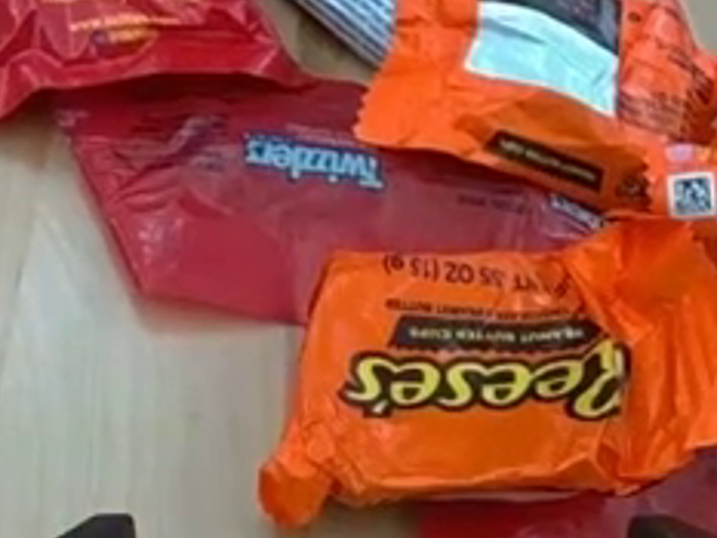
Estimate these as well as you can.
> I need the actual distance from pixel <404, 250> to pixel <247, 468>, not the on-screen one.
5.0 centimetres
> From the camera, how far is pixel <152, 127>?
18.7 centimetres
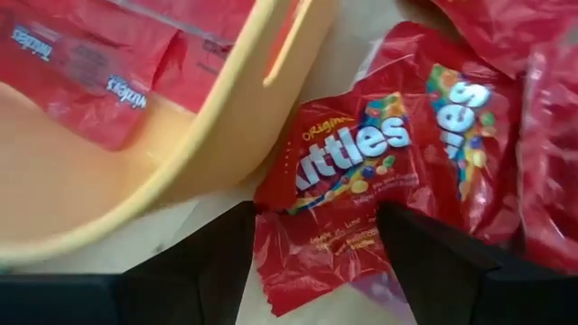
> I need the actual distance from pixel <414, 296> to pixel <480, 62>, not the on-screen one.
8.3 centimetres
> From the camera, how far is pixel <228, 247>?
8.2 centimetres
